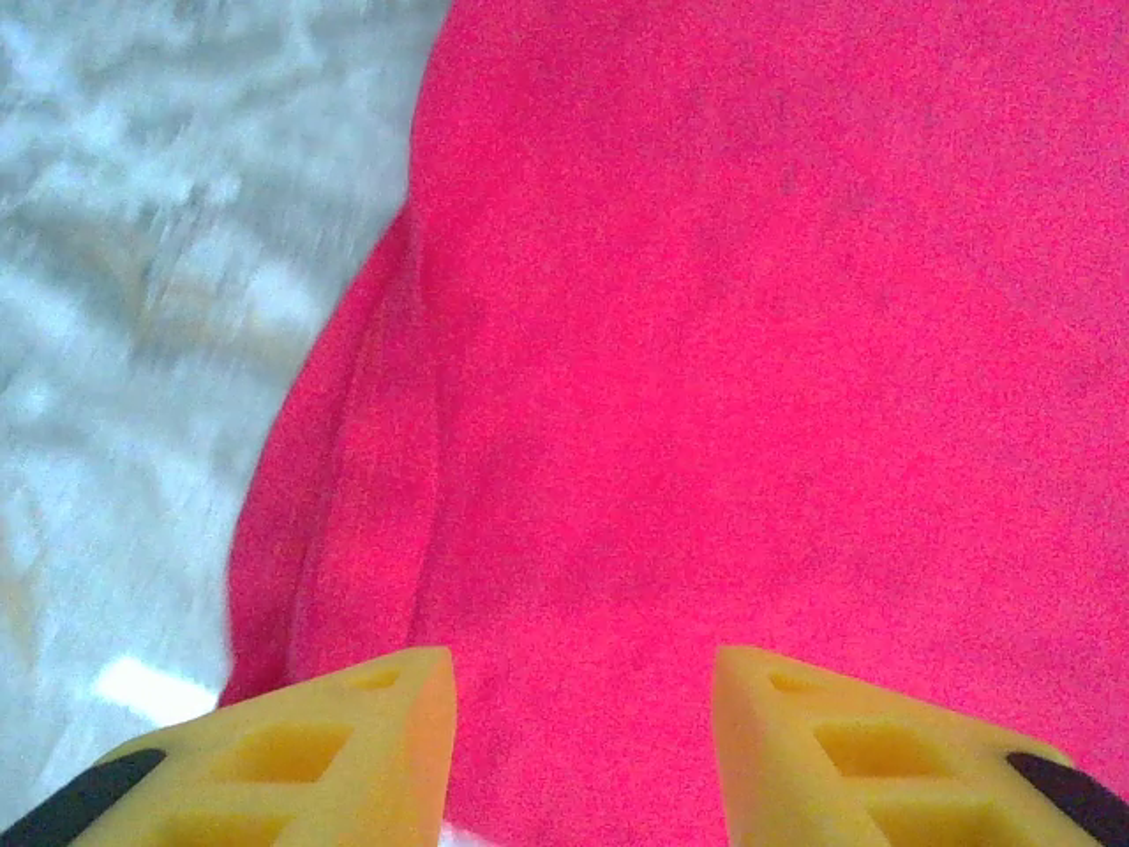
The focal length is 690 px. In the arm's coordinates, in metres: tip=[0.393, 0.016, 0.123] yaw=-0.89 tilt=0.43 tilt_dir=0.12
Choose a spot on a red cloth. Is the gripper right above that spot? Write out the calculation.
Red cloth: at (741, 353)
Spot straight below the gripper: (494, 515)
Offset right in the image: about 0.075 m
Offset up in the image: about 0.046 m
Image right, in the arm's axes = (cos(yaw), sin(yaw)) = (cos(-0.89), sin(-0.89)) = (0.629, -0.777)
Image up, in the arm's axes = (-sin(yaw), cos(yaw)) = (0.777, 0.629)
Move = offset right * image right + offset up * image up = 0.075 * (0.629, -0.777) + 0.046 * (0.777, 0.629) = (0.083, -0.029) m
New position = tip + move = (0.393, 0.016) + (0.083, -0.029) = (0.476, -0.013) m
Length of the move = sqrt(0.083^2 + (-0.029)^2) = 0.088 m
Lined up (within 0.02 m)? 0.088 >= 0.02, so no
